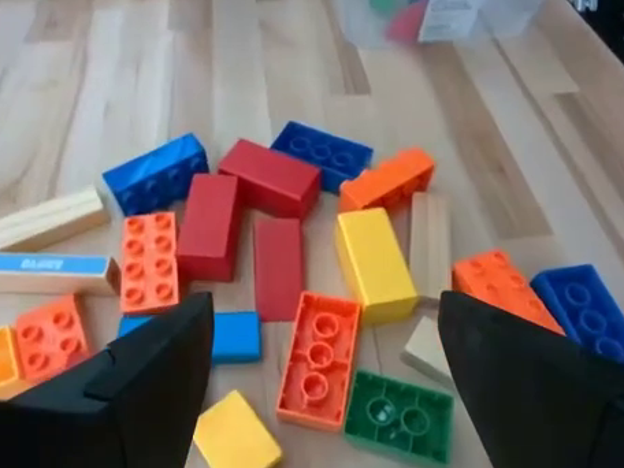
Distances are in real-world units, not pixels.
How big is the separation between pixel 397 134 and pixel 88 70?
0.888 feet

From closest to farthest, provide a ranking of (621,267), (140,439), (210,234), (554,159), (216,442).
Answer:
(140,439) → (216,442) → (210,234) → (621,267) → (554,159)

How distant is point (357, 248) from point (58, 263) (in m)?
0.17

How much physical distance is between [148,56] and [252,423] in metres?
0.33

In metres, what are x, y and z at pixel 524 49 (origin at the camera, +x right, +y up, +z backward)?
(0.194, 0.169, -0.417)

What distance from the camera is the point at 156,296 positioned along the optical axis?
0.23 meters

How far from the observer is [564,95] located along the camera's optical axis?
0.38m

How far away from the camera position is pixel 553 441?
7.0 cm

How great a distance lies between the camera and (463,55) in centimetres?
40.8

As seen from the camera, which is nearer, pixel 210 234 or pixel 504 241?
pixel 210 234

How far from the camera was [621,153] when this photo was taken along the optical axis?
34.5cm

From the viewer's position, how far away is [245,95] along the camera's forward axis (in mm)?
364

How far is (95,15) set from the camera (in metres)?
0.42

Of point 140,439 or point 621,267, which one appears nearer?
point 140,439

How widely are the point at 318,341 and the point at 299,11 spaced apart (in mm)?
348

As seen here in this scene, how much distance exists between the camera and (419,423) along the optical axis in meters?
0.21

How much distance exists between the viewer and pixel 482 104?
1.215 feet

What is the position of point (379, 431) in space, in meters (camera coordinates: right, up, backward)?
(0.031, -0.092, -0.207)

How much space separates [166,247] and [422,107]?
9.23 inches

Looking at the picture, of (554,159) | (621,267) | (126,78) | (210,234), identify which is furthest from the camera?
(126,78)

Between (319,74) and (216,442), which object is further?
(319,74)

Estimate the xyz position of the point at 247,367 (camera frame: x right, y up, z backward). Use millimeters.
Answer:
(-35, -72, -238)
